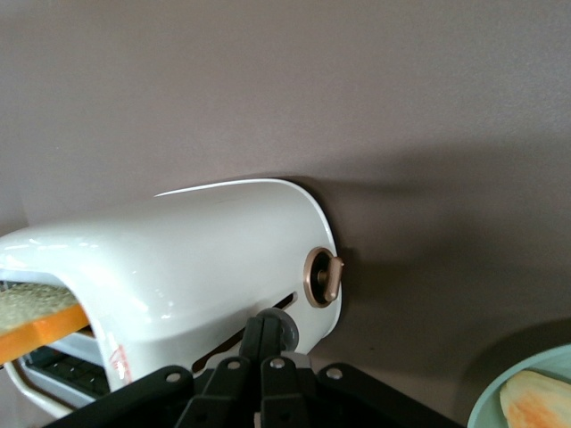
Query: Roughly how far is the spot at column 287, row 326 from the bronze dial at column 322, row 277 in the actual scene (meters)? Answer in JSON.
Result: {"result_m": 0.077}
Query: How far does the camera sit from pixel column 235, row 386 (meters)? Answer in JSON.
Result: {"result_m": 0.100}
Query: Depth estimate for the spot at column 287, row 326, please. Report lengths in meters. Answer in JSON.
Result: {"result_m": 0.149}
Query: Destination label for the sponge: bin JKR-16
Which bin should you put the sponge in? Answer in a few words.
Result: Bin JKR-16
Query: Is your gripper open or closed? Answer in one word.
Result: Closed
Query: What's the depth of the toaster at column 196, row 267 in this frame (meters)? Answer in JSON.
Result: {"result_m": 0.157}
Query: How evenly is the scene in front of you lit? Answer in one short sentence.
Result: The lighting is uneven, with soft shadows falling across the right side of the surface.
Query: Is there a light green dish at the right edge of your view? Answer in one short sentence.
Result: Yes, part of a light green dish is visible at the right edge.
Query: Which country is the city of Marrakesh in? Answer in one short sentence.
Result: Marrakesh is in Morocco.
